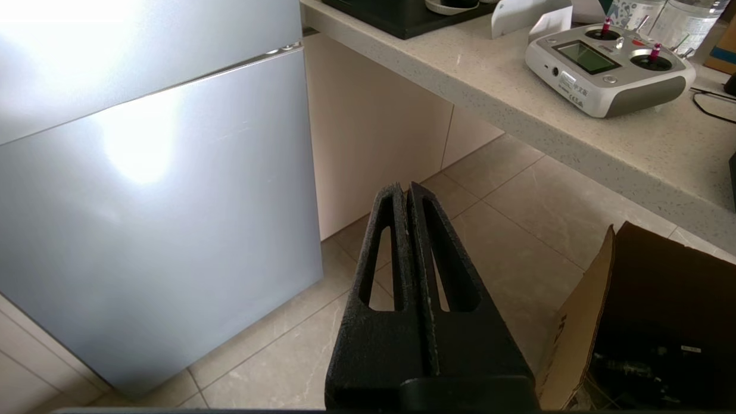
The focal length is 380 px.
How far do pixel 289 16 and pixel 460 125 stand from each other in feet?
2.92

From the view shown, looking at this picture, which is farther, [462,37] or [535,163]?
[535,163]

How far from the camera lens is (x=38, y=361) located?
84.3 centimetres

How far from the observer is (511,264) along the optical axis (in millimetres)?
1370

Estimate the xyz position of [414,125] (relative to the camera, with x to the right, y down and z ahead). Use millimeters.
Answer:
(152, -265, 1246)

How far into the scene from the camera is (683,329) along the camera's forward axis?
1.06m

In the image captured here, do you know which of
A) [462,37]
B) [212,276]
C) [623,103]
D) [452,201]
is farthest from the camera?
[452,201]

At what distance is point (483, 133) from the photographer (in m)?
1.59

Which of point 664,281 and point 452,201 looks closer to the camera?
point 664,281

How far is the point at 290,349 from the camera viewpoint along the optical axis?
1.14 m

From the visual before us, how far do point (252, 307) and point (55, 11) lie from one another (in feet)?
2.65

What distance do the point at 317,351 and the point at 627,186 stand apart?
94.7 cm

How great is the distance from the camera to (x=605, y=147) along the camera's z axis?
1.472 ft

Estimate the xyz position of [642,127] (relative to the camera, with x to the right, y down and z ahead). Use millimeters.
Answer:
(350, -101, 480)

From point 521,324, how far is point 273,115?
0.98m

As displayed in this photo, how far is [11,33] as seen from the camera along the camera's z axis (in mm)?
471

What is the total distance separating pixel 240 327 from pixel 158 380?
0.24 m

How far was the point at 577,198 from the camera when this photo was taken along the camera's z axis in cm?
157.3

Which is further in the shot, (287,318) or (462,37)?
(287,318)

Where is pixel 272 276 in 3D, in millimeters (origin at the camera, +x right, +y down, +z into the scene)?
(-267, 195, 1074)

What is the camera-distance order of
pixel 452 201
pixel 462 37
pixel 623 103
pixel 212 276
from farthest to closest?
1. pixel 452 201
2. pixel 212 276
3. pixel 462 37
4. pixel 623 103

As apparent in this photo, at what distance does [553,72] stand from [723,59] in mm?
311

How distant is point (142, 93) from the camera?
0.60 metres
